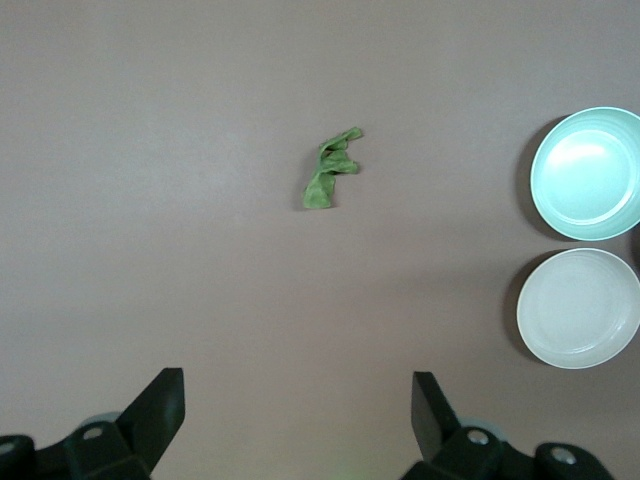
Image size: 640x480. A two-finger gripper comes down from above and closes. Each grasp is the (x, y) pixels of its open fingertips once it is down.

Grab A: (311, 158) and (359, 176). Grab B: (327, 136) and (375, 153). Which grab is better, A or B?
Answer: A

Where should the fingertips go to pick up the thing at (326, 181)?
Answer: [[311, 159], [360, 177]]

